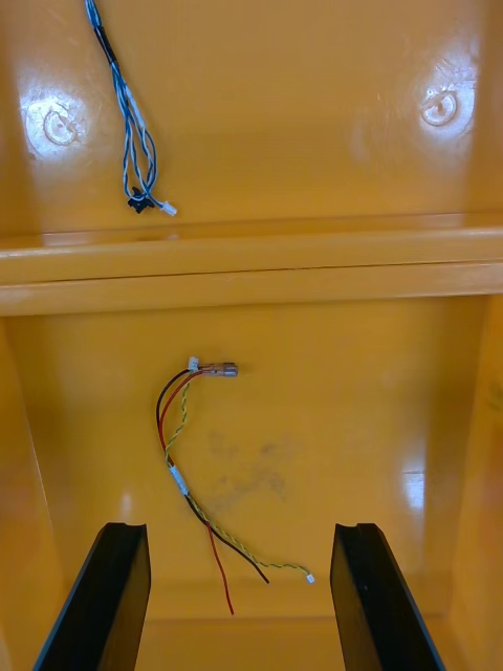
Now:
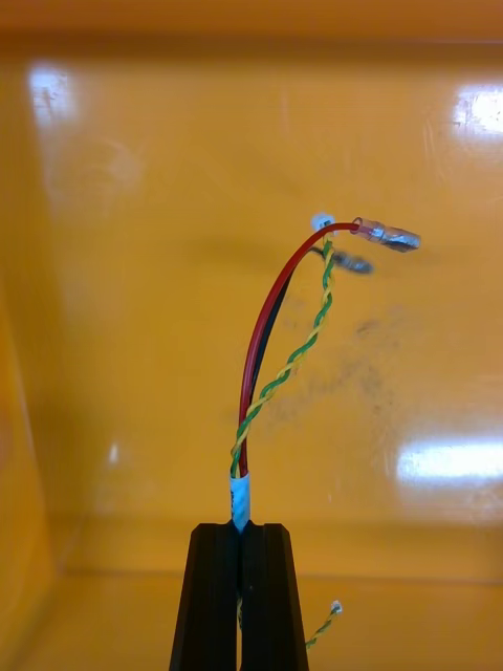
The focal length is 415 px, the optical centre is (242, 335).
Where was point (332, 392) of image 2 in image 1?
[252, 491]
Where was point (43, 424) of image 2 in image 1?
[60, 522]
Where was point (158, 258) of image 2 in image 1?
[129, 417]
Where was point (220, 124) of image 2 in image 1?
[159, 341]
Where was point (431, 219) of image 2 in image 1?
[297, 384]
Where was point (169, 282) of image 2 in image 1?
[137, 430]
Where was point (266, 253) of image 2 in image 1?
[196, 410]
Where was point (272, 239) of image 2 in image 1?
[199, 402]
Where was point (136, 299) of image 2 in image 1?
[117, 441]
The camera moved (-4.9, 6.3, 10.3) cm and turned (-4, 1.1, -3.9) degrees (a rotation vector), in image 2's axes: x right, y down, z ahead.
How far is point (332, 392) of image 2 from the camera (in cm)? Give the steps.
Same point in image 1: (252, 491)
Lens distortion: small
With the camera's turn undone = (252, 491) rotated by (4, -1.1, 3.9) degrees = (234, 459)
Shift in x = 234 - 332 = -98 px
Pixels from centre = 234 - 242 = -8 px
Depth = (focal length · move right - pixels from centre · move ahead) / shift = (415 · (-4.9) - (-8) · 10.3) / (-98) = (-2033.5 - (-82.4)) / (-98) = -1951.1 / (-98) = 19.9 cm
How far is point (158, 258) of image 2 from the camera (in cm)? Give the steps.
Same point in image 1: (129, 417)
Lens distortion: small
With the camera's turn undone = (129, 417) rotated by (4, -1.1, 3.9) degrees = (117, 380)
Shift in y = 380 - 258 = 122 px
Pixels from centre = 380 - 335 = 45 px
Depth = (focal length · move down - pixels from centre · move ahead) / shift = (415 · 6.3 - 45 · 10.3) / 122 = (2614.5 - 463.5) / 122 = 2151 / 122 = 17.6 cm
